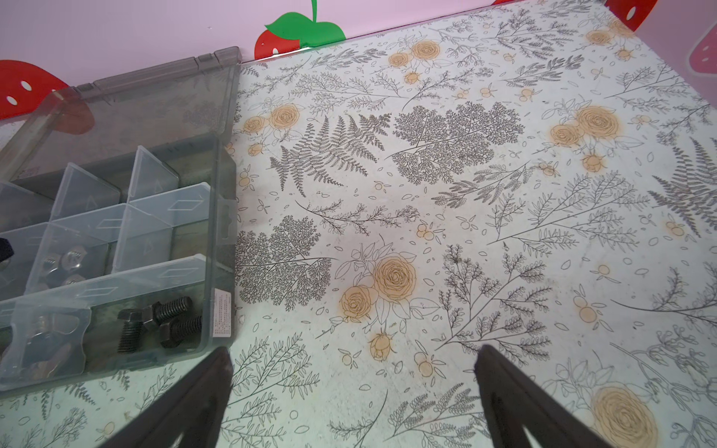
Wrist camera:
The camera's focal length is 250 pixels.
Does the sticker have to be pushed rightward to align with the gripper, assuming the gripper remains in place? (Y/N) Y.
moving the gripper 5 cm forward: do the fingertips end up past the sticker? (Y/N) N.
